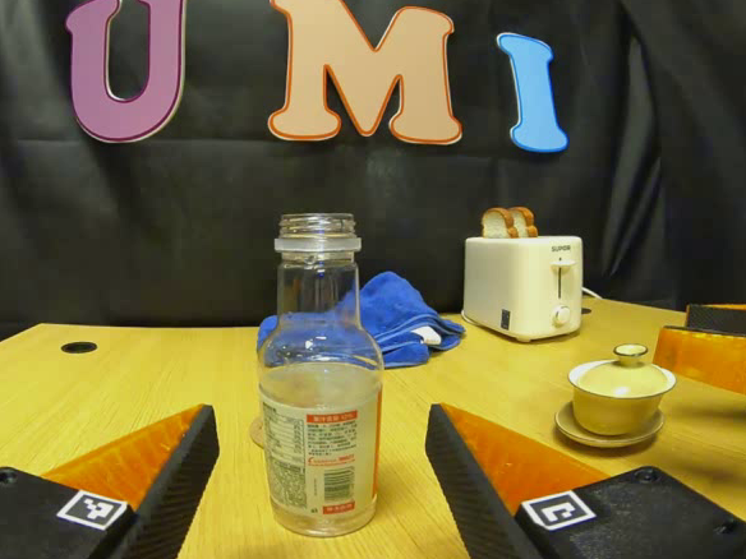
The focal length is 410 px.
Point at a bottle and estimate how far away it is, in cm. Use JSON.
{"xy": [321, 366], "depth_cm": 15.7}
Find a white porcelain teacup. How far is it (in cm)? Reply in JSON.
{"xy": [622, 386], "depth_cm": 20.7}
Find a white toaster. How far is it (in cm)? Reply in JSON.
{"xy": [525, 281], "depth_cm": 49.8}
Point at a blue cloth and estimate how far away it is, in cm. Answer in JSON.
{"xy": [395, 309], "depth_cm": 52.1}
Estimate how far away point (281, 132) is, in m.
0.596
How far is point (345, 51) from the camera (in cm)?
60.0
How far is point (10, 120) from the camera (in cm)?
50.9
